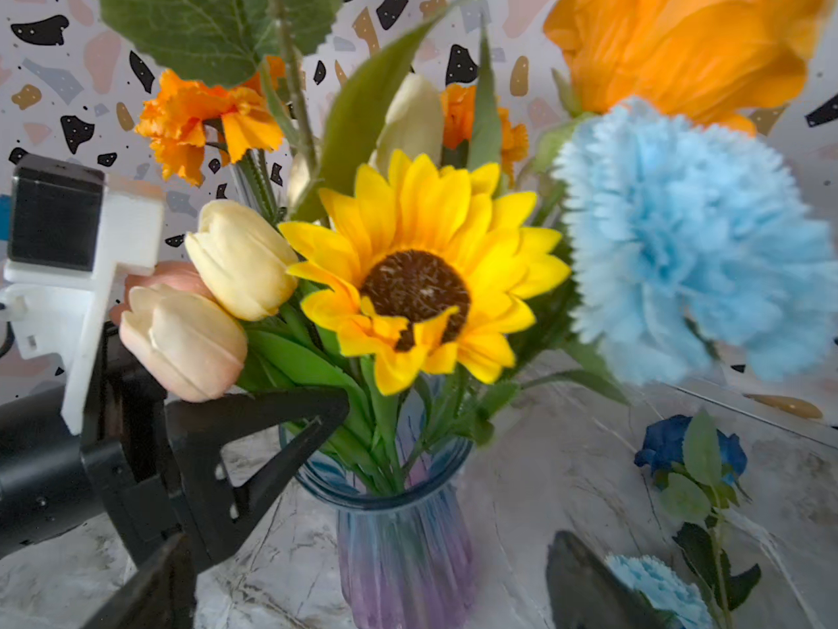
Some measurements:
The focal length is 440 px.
(1) Seen in the photo, is the sunflower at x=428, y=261 positioned left or right of the frilly pale blue carnation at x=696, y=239?
Solution: Left
(2) Taking the frilly pale blue carnation as the reference, is the sunflower closer or farther from the camera's point of view?
Solution: Farther
